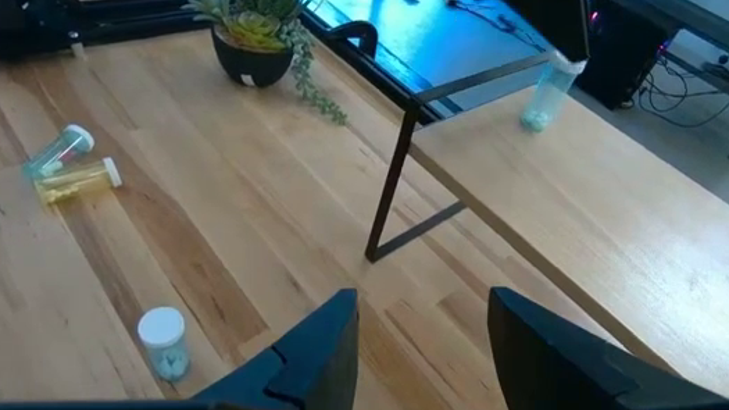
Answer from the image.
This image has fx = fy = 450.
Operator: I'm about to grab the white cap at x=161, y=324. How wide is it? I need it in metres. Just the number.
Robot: 0.027
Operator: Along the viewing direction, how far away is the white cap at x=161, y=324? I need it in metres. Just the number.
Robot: 0.285
